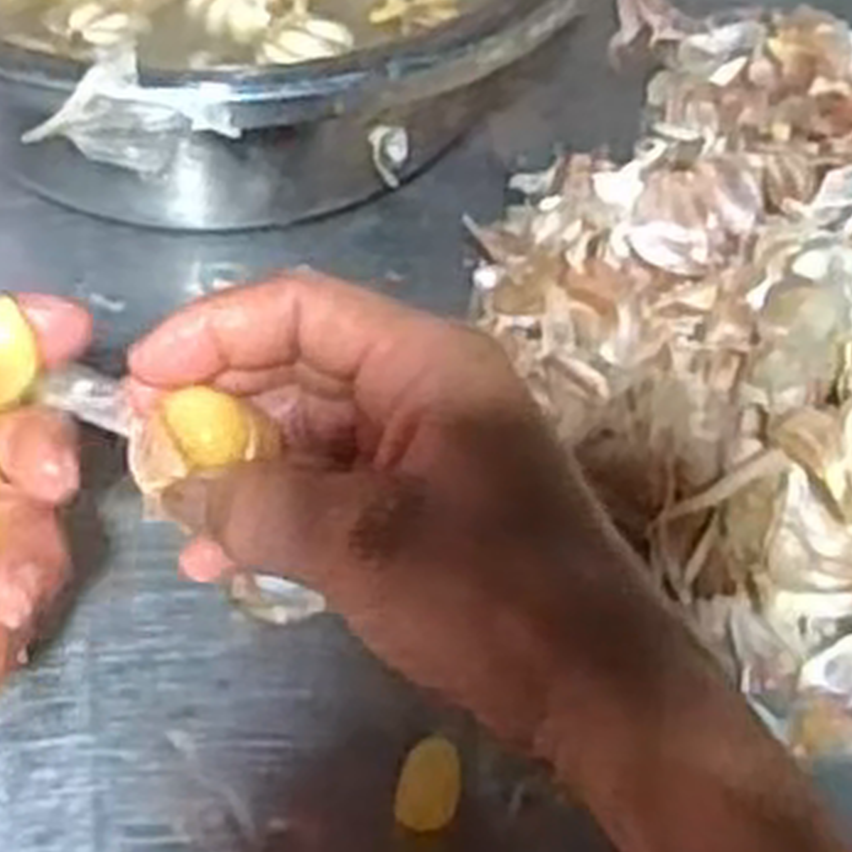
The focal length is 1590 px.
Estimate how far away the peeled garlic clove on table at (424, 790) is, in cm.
42.5
